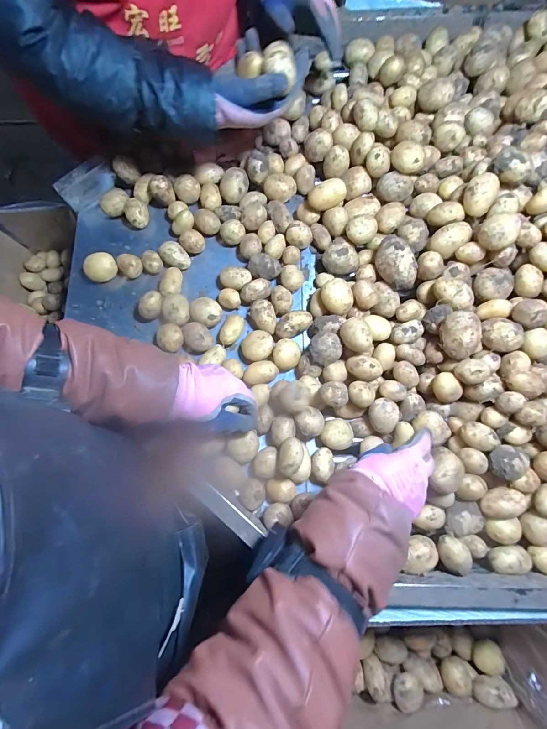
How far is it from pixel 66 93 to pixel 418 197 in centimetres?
53.2

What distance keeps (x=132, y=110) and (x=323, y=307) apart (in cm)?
38.5

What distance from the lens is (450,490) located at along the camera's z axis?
17.76 inches

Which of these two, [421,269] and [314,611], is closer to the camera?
[314,611]

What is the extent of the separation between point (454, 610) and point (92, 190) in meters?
0.89

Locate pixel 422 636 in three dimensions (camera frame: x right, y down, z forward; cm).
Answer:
(28.7, 52.4, 65.0)

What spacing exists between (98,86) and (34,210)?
434mm

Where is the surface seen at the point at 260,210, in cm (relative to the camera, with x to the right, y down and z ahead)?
(-2.3, -26.7, 58.6)

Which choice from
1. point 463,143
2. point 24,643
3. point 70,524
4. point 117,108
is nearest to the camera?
point 24,643

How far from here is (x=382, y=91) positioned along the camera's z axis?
651mm

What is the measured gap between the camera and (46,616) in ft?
0.53

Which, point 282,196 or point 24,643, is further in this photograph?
point 282,196

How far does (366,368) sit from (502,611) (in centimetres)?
36.3

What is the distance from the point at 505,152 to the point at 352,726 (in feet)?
3.09

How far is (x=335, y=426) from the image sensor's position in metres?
0.51

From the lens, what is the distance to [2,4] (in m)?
0.37

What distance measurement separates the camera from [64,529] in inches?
7.40

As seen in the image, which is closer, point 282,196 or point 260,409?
point 260,409

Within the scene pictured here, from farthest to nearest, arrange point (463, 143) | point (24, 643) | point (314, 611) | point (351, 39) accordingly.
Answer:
point (351, 39) > point (463, 143) > point (314, 611) > point (24, 643)

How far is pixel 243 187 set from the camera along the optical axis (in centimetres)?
61.2

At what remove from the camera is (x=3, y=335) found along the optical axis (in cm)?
30.9

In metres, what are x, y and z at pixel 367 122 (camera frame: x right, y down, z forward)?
(0.164, -0.421, 0.586)

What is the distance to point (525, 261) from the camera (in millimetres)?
523
